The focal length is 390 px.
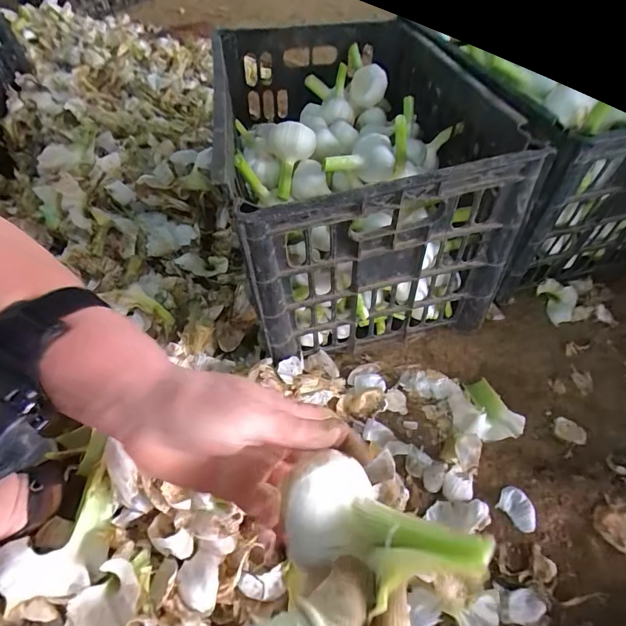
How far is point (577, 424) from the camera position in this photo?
0.49 m

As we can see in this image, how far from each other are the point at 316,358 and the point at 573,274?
438 millimetres

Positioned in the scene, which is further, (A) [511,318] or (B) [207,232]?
(B) [207,232]

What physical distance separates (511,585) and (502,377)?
241 mm

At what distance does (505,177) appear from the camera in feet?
1.21

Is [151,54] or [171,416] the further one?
[151,54]

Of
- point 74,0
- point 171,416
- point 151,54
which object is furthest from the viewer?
point 74,0

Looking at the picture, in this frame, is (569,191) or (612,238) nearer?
(569,191)

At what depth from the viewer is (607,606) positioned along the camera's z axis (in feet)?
1.27

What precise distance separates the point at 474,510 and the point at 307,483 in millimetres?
334

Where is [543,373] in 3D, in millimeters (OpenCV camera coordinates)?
(314, 83, 536)

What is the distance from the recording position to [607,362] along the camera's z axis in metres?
0.55

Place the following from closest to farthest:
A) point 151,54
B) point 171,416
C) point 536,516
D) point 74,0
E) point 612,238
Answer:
point 171,416, point 536,516, point 612,238, point 151,54, point 74,0

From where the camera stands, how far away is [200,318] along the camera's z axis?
0.51 metres

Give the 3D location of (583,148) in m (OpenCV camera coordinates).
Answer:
(0.277, -0.168, 0.402)

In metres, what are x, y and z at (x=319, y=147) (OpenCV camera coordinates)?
(0.008, -0.207, 0.493)

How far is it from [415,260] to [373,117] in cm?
22.6

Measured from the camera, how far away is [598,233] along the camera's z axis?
0.55 m

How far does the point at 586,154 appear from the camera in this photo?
0.41 meters

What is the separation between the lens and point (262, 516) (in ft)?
0.80

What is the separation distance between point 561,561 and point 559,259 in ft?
1.27

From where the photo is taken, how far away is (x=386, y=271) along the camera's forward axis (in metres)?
0.44

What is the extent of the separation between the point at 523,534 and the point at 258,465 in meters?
0.36
